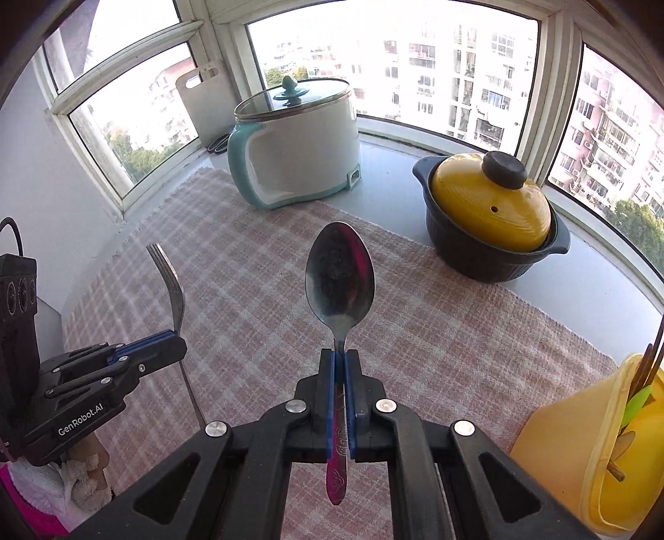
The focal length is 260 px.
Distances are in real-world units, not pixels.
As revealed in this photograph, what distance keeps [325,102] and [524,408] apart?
0.40m

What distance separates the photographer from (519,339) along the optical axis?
0.22 metres

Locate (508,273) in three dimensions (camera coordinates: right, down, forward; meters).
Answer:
(0.185, -0.016, 0.226)

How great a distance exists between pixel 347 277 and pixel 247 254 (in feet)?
0.80

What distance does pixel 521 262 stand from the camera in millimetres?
194

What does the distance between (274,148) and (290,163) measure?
1.22 inches

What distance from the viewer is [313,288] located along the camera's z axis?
0.418ft

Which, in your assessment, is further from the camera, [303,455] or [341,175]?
[341,175]

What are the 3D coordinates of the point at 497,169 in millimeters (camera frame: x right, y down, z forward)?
(156, -114, 188)

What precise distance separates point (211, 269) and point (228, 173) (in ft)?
0.82

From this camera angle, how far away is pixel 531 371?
196 mm

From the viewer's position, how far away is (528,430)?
0.16 meters

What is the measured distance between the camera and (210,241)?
0.35m

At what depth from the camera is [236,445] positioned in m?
0.06

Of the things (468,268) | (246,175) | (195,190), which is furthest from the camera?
(195,190)

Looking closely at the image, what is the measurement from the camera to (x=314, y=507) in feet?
0.55

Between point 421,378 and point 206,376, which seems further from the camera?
point 206,376

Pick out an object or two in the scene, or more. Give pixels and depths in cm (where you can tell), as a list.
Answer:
- scissors (218, 143): 53.8 cm
- spoon (340, 278): 11.7 cm
- electric pot (307, 146): 27.9 cm
- yellow utensil holder (581, 449)
